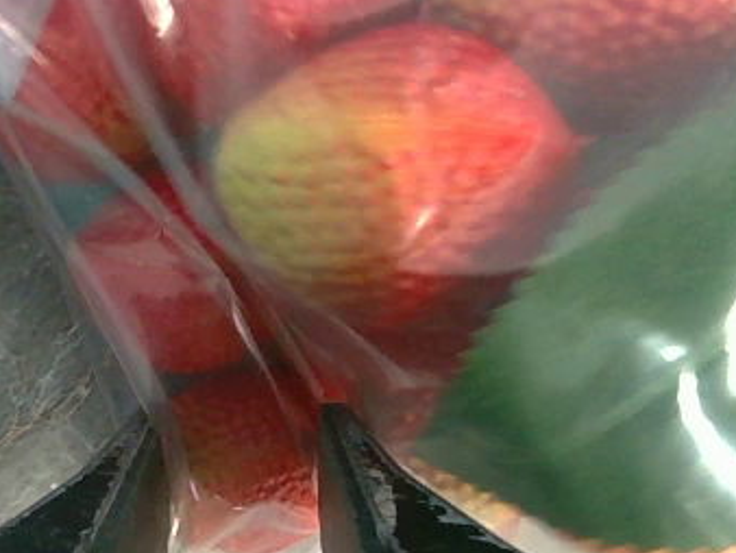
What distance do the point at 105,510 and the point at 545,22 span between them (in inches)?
3.62

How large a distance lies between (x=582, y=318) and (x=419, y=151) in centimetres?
3.7

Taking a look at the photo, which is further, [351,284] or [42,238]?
[42,238]

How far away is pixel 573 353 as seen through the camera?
13.4 cm

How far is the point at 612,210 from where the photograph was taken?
135mm

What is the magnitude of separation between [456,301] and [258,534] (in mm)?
57

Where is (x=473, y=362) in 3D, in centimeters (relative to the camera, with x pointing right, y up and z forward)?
(1.6, -1.3, 13.4)

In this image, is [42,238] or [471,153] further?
[42,238]

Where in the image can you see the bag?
[634, 332]

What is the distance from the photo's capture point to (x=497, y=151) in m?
0.12

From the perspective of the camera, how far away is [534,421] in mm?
136

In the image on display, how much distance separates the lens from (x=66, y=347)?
15.3cm

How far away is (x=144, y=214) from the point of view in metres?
0.13

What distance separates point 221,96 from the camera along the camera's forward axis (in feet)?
0.41

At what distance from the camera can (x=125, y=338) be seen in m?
0.14

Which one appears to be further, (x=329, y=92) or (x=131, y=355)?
(x=131, y=355)

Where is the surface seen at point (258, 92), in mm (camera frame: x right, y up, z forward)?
(-16, 27, 125)
